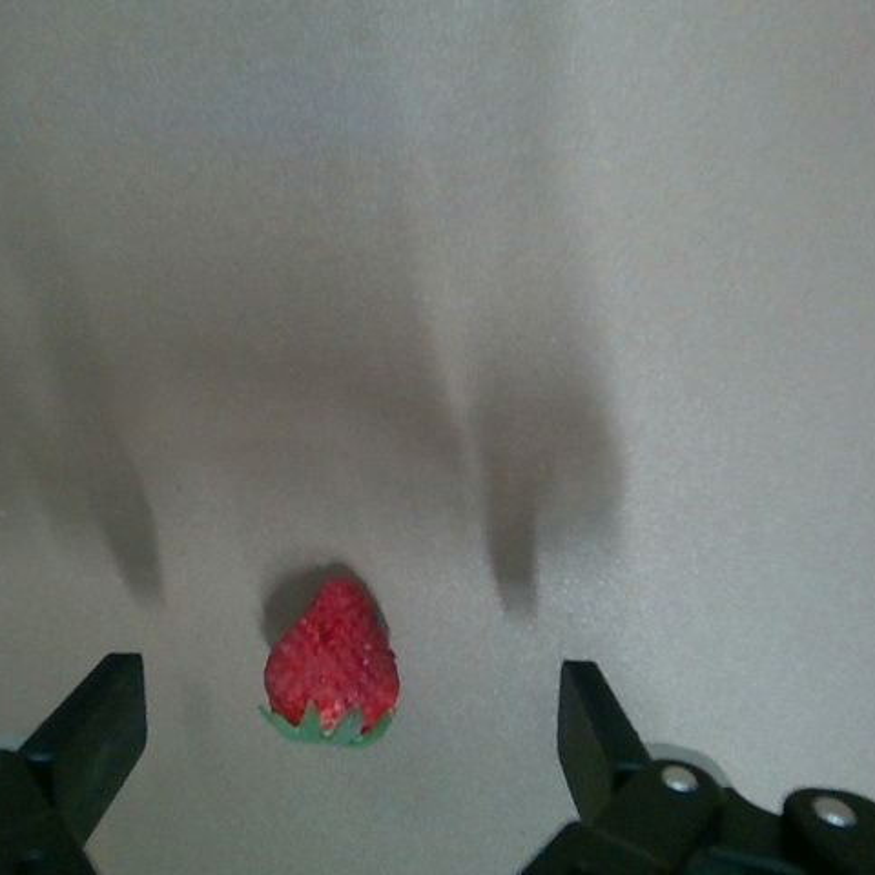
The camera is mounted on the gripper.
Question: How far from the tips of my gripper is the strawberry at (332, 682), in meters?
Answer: Roughly 0.016 m.

